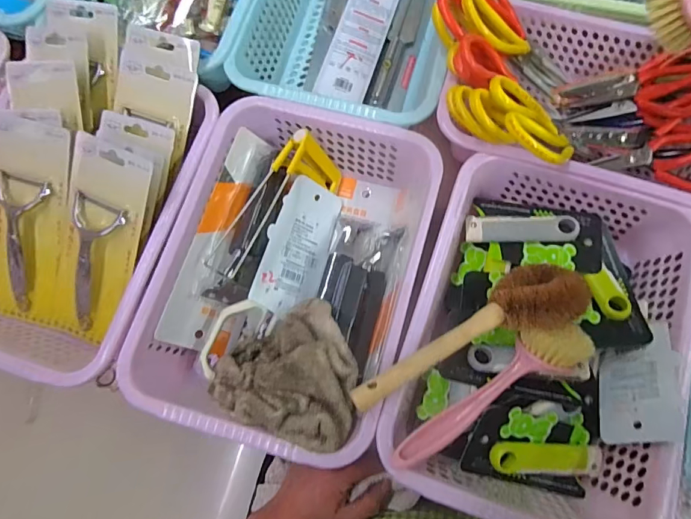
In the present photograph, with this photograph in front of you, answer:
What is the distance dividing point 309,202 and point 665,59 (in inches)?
17.14

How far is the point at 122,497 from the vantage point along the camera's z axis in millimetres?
1307

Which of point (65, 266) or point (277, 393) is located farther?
point (65, 266)

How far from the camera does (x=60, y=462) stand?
1.22 metres

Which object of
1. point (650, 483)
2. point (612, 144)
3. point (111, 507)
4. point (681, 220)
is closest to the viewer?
point (650, 483)

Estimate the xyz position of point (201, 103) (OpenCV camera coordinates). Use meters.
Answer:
(-0.159, -0.174, 0.486)

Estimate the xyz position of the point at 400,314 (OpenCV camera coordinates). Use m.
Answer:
(0.054, 0.053, 0.411)

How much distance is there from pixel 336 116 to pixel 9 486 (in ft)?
4.38

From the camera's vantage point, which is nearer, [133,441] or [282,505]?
[282,505]

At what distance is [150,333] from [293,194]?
0.20m

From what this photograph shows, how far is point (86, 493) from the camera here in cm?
126.1

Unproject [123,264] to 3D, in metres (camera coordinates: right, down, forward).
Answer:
(-0.234, 0.005, 0.465)

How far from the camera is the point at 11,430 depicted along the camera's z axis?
3.858ft

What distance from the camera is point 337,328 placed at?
0.41m

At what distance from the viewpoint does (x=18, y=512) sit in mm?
1168

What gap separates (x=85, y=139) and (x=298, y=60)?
0.960ft

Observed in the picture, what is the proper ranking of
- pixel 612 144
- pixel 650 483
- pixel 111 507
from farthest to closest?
pixel 111 507 > pixel 612 144 > pixel 650 483

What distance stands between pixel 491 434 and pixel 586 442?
0.11m

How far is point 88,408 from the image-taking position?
1241 millimetres

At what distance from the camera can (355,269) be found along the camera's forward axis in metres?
0.44

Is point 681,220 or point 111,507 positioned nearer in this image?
point 681,220

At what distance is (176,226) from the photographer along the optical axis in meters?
0.45

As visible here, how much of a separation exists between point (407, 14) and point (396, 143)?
25.3 centimetres
